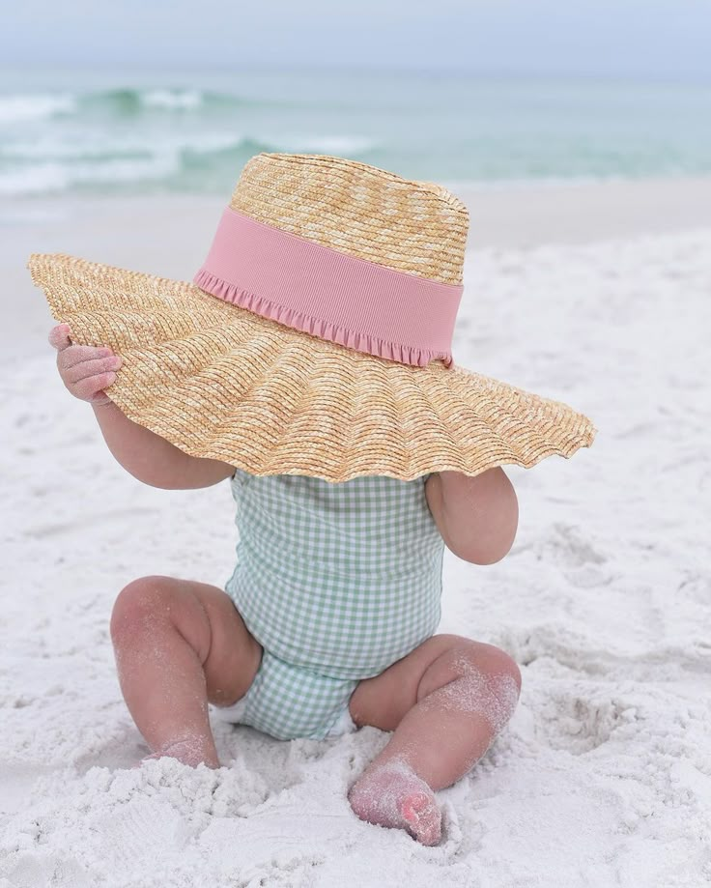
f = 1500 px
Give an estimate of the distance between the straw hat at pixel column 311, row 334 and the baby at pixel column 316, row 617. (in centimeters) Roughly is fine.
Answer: About 22 centimeters.
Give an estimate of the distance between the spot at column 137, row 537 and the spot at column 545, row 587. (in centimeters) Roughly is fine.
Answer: About 41 centimeters.
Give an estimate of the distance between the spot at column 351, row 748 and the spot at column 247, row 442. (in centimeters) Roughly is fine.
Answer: About 29 centimeters.
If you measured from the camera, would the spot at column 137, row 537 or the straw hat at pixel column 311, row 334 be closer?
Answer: The straw hat at pixel column 311, row 334.
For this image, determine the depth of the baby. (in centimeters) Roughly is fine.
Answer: About 113 centimeters.
